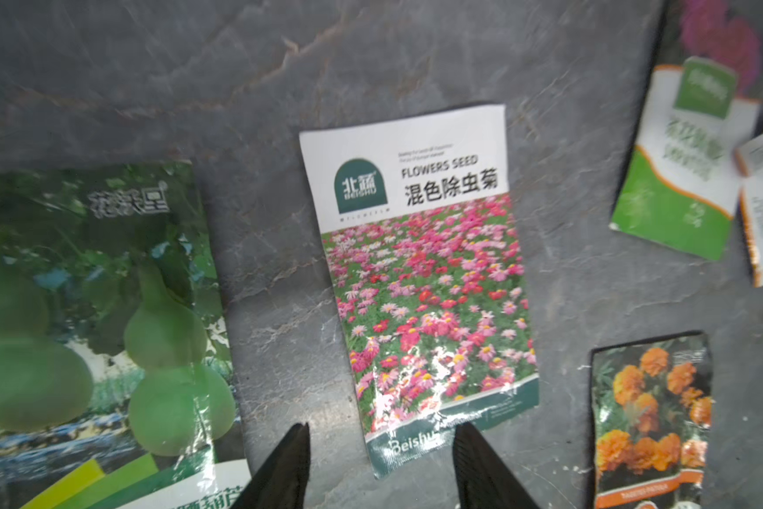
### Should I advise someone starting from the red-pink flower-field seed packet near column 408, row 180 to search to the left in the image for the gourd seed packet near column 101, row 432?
yes

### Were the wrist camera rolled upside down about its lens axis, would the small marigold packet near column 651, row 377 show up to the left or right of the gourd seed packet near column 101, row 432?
left

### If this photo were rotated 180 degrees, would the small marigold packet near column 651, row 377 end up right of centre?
no

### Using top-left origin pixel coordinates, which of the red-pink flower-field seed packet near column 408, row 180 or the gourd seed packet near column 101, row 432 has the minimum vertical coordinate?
the red-pink flower-field seed packet

